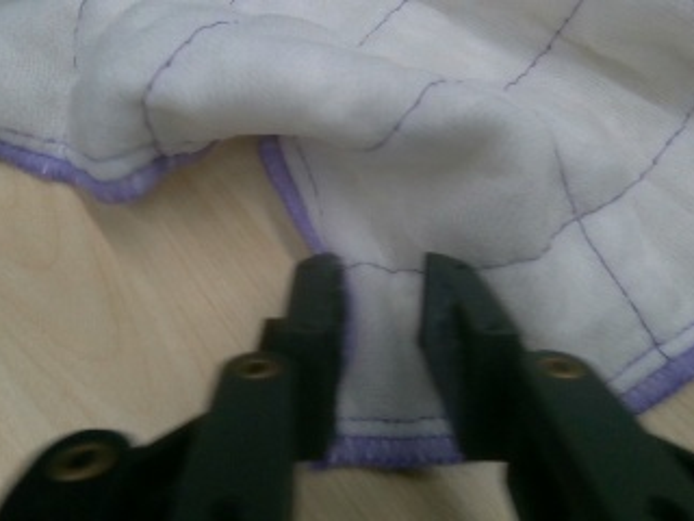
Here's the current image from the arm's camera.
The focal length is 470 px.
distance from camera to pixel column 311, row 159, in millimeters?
104 millimeters
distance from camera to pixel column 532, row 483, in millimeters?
65 millimeters
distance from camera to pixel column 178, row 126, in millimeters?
94 millimeters
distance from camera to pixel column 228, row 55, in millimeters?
89 millimeters
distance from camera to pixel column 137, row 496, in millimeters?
59 millimeters
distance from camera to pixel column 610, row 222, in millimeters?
104 millimeters
